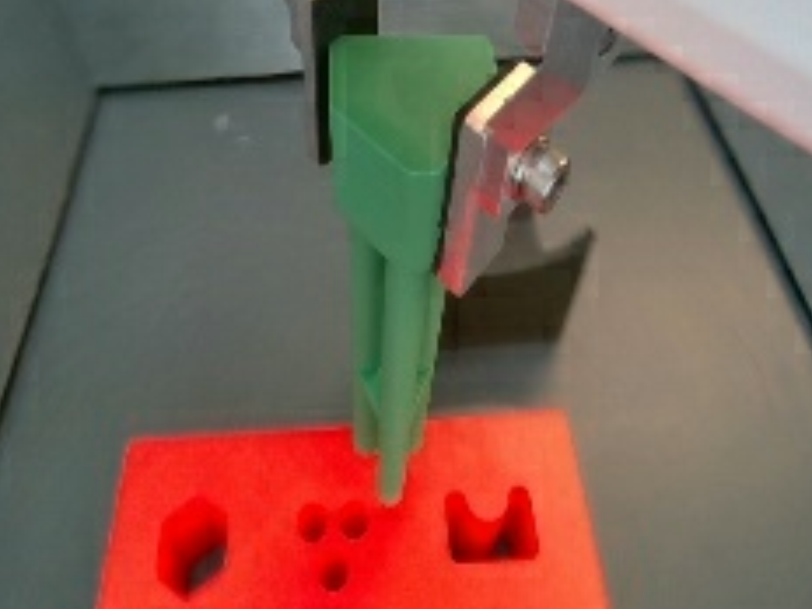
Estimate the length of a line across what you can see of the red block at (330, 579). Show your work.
Real span ~ 22.6 cm
Endpoints: (106, 579), (600, 579)
Apparent span = 600 - 106 = 494 px
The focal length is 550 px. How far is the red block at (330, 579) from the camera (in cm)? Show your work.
Depth = focal length * real span / apparent span = 550 * 22.6 / 494 = 25.2 cm
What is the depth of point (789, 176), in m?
0.429
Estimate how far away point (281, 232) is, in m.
0.417
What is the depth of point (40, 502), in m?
0.322
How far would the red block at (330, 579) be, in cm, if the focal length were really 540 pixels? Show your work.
Depth = focal length * real span / apparent span = 540 * 22.6 / 494 = 24.7 cm
